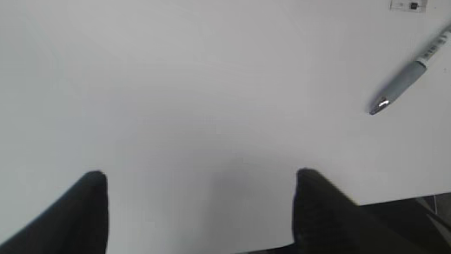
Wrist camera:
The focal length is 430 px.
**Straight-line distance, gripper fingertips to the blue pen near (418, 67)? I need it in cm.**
29.0

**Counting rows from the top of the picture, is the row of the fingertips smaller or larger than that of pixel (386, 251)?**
smaller

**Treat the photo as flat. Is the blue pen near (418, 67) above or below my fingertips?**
above

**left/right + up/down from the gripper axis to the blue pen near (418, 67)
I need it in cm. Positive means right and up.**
17.6, -3.5

